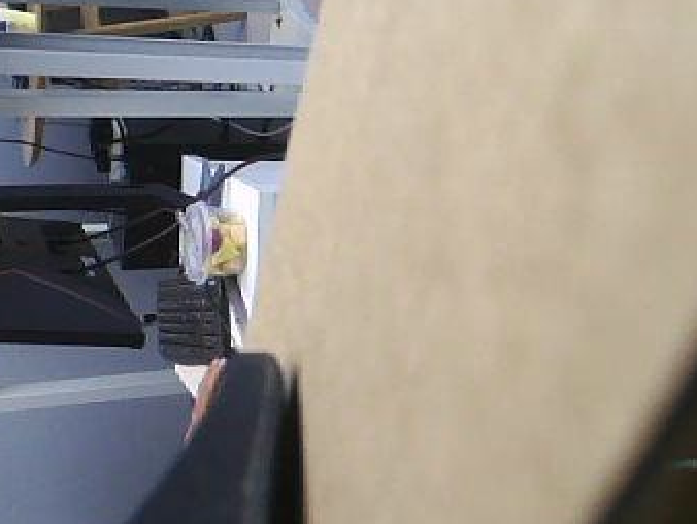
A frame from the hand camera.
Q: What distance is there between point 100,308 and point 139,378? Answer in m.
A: about 1.363 m
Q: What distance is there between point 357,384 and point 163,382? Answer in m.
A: about 2.862 m
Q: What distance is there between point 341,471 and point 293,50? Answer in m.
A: about 2.383 m
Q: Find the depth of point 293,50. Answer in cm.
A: about 241.0 cm
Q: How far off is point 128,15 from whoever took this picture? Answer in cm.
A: about 352.7 cm
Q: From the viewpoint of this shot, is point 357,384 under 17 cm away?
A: yes
